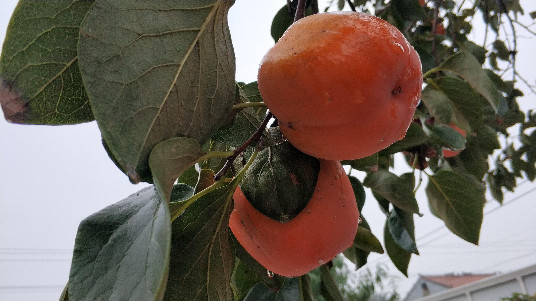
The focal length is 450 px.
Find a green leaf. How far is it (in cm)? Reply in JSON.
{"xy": [202, 249], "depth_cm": 21.5}
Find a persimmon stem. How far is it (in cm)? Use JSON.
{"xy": [243, 147], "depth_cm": 20.8}
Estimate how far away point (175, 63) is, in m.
0.174
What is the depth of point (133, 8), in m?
0.173
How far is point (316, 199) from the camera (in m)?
0.227
